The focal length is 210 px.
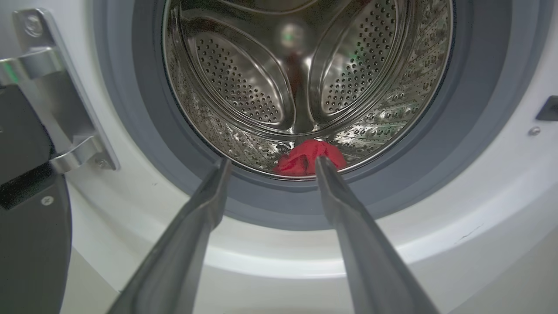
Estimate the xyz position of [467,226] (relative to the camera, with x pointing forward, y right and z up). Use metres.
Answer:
(0.240, 0.219, -0.087)

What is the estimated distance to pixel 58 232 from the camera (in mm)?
176

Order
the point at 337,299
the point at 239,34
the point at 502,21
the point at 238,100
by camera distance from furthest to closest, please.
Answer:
1. the point at 238,100
2. the point at 239,34
3. the point at 337,299
4. the point at 502,21

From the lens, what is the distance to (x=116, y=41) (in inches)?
6.03

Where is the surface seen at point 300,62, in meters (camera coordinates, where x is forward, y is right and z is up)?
(0.513, 0.054, 0.214)

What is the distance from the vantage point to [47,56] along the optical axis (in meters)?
0.15

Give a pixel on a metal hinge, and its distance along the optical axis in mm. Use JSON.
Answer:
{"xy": [57, 100], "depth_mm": 172}

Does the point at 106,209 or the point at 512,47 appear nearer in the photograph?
the point at 512,47

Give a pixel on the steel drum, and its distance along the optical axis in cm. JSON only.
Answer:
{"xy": [299, 129], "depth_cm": 62.0}

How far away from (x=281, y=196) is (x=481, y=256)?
0.27 meters

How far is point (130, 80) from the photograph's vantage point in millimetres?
170

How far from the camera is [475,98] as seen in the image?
0.18 metres

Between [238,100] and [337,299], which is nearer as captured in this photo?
[337,299]

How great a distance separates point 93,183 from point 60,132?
67mm

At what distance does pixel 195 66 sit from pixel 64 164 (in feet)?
1.44

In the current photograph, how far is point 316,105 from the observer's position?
58.1cm

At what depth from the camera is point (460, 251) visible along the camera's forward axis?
0.831 ft

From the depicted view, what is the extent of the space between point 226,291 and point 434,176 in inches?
13.08

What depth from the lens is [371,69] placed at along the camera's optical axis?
21.03 inches
